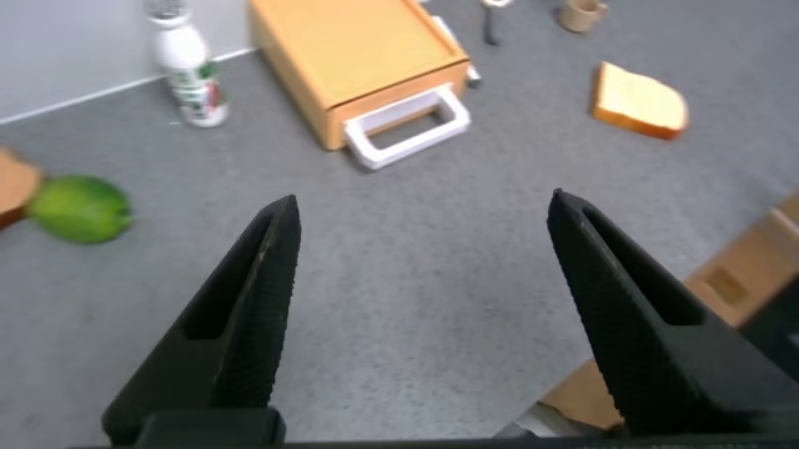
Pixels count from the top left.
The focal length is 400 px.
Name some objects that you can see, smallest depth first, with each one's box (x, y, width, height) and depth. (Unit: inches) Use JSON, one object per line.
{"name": "white bottle", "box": [149, 0, 79, 127], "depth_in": 15.5}
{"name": "cardboard box", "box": [539, 192, 260, 237], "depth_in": 20.4}
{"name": "bread slice", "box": [593, 62, 95, 78], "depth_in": 22.6}

